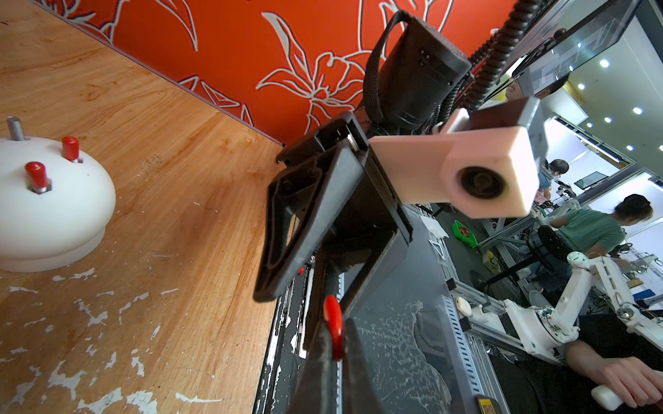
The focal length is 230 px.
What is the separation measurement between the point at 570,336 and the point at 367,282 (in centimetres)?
89.8

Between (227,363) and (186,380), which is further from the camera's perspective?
(227,363)

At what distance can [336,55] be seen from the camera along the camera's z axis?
607 millimetres

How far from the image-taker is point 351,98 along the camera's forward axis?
673 millimetres

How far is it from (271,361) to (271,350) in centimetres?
1.3

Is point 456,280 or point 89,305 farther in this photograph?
point 456,280

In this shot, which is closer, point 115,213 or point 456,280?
point 115,213

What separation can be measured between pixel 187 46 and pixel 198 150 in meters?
0.321

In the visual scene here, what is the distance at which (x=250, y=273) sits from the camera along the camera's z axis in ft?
1.276

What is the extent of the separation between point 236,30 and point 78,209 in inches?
21.13

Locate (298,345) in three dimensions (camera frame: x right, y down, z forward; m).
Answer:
(-0.059, 0.214, 0.364)

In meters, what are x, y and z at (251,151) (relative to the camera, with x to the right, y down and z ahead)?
(-0.211, -0.114, 0.581)

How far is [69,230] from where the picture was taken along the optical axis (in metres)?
0.232

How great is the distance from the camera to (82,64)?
45.7cm

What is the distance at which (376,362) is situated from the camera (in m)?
0.416

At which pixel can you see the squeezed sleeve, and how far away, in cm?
(332, 322), 8.8 cm

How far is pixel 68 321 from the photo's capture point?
24.6cm

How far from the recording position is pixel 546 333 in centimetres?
68.0

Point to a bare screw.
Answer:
[16,128]
